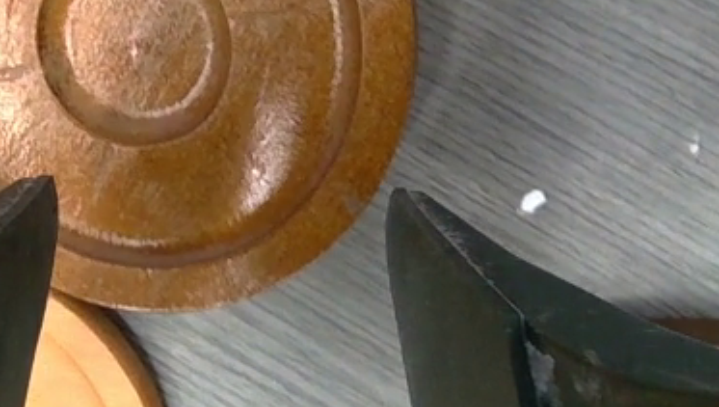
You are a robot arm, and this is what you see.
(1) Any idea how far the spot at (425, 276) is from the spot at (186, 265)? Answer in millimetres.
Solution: 61 mm
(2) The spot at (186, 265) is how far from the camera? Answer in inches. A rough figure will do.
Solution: Somewhere near 7 in.
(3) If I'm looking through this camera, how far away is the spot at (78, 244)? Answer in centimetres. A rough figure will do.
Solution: That's 17 cm.
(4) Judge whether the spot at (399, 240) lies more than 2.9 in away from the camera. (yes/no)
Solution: Yes.
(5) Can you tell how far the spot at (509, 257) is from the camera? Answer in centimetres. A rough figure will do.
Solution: The camera is 11 cm from the spot at (509, 257).
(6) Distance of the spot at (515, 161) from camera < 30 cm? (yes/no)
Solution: Yes.
